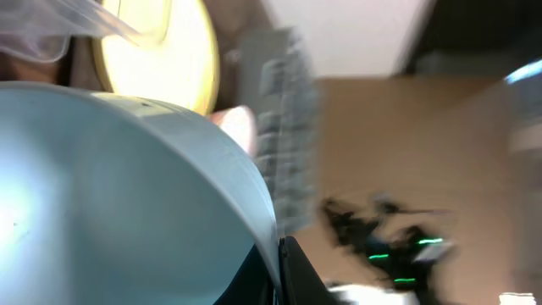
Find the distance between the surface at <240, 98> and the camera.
Roughly 0.508 metres.
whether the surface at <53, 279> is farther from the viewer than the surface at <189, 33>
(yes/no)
no
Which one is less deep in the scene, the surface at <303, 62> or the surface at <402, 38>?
The surface at <303, 62> is nearer the lens.
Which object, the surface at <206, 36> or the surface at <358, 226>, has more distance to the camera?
The surface at <358, 226> is more distant.
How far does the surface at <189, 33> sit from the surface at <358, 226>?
About 0.397 metres.
